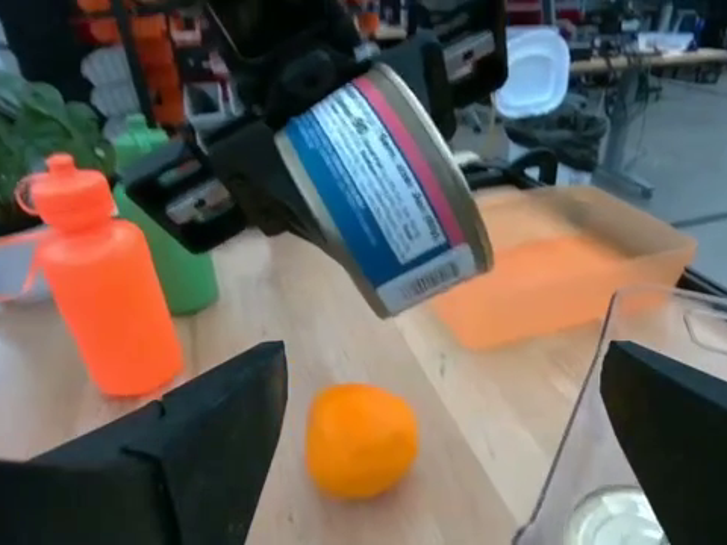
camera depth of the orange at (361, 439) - 29 cm
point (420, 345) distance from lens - 46 cm
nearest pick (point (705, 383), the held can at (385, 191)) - Point (705, 383)
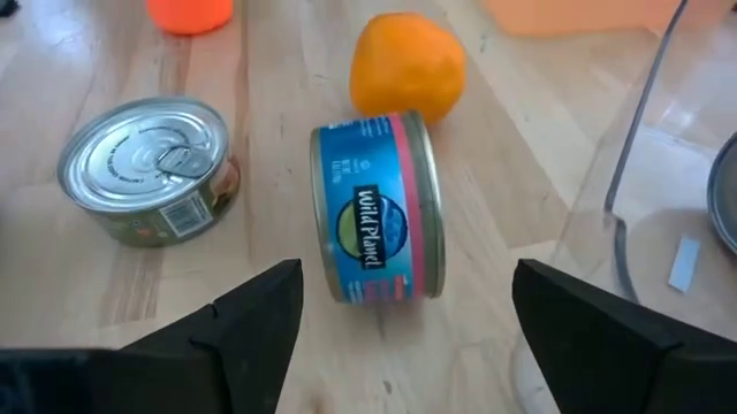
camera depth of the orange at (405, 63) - 21 cm
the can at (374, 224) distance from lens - 13 cm
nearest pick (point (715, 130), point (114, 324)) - Point (114, 324)
